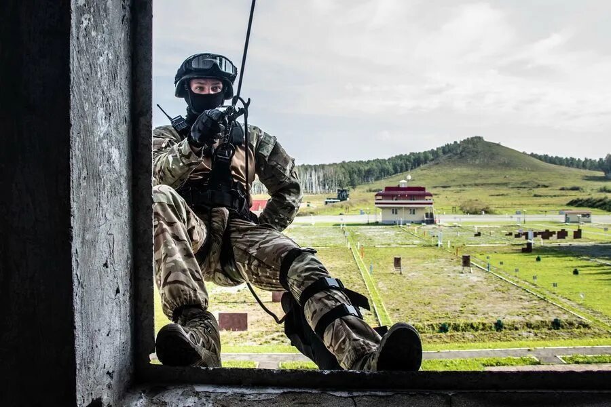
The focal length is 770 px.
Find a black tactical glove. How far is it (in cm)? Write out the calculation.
Location: (206, 128)
Endpoints: (192, 145), (220, 110)
Size in pixels = √((220 − 192)² + (145 − 110)²) = 45 px
Actual size ≈ 17.7 cm
Depth = focal length × actual size / size in pixels = 770 × 17.7 / 45 = 302.9 cm
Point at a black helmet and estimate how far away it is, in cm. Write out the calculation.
Location: (206, 72)
Endpoints: (176, 74), (237, 70)
Size in pixels = √((237 − 176)² + (74 − 70)²) = 61 px
Actual size ≈ 28.4 cm
Depth = focal length × actual size / size in pixels = 770 × 28.4 / 61 = 358.5 cm
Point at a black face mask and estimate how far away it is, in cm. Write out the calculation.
Location: (204, 101)
Endpoints: (187, 102), (224, 100)
Size in pixels = √((224 − 187)² + (102 − 100)²) = 37 px
Actual size ≈ 17.5 cm
Depth = focal length × actual size / size in pixels = 770 × 17.5 / 37 = 364.2 cm
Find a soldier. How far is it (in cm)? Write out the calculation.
Location: (245, 241)
Endpoints: (174, 78), (326, 365)
Size in pixels = √((326 − 174)² + (365 − 78)²) = 325 px
Actual size ≈ 128.8 cm
Depth = focal length × actual size / size in pixels = 770 × 128.8 / 325 = 305.2 cm
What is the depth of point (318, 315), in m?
2.643
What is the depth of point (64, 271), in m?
1.905
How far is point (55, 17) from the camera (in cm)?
189.6
